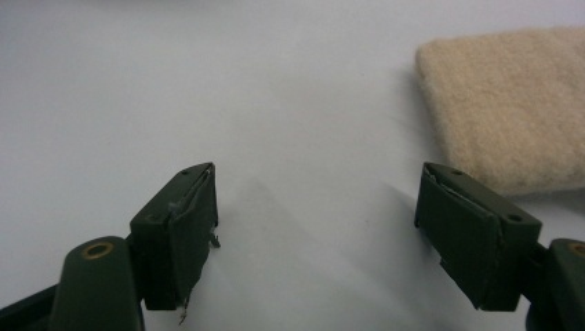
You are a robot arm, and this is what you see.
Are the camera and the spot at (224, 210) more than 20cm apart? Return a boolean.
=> False
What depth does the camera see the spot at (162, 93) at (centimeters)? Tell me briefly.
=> Roughly 13.7cm from the viewpoint.
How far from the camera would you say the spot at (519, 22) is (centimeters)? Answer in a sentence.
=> The spot at (519, 22) sits about 16.4cm away.
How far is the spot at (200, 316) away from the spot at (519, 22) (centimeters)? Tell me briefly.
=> Close to 21.1cm.
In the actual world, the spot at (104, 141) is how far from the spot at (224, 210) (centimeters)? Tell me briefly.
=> approx 6.2cm
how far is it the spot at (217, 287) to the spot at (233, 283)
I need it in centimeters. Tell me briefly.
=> roughly 0.5cm
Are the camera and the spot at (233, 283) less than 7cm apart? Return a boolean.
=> False
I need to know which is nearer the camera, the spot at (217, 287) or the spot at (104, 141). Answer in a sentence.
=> The spot at (217, 287) is closest.
